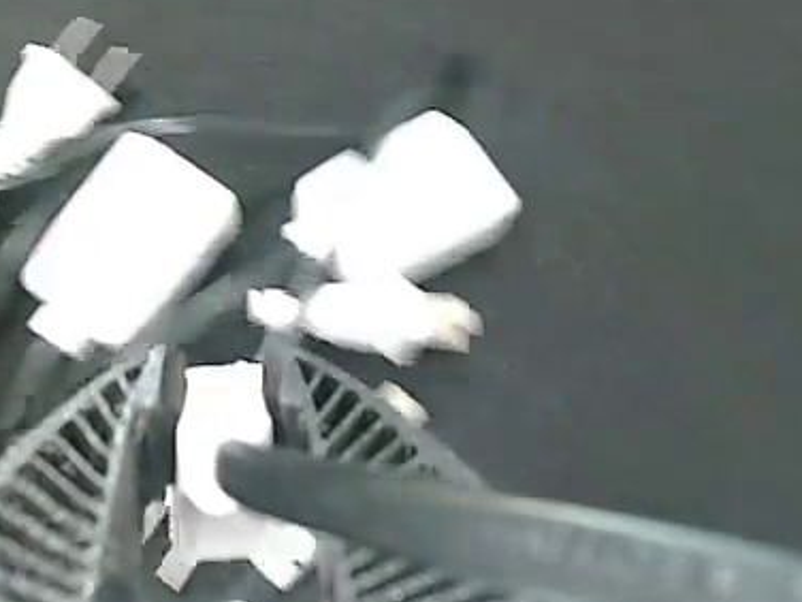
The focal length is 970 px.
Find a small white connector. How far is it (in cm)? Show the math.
Position in the image: (150, 220)
Endpoints: (53, 343), (193, 165)
Size in pixels = √((193 − 53)² + (343 − 165)²) = 226 px
True size ≈ 5.5 cm
Distance from the camera = focal length × true size / size in pixels = 970 × 5.5 / 226 = 23.6 cm
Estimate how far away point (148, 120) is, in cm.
27.3
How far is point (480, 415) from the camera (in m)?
0.245
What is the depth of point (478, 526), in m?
0.079
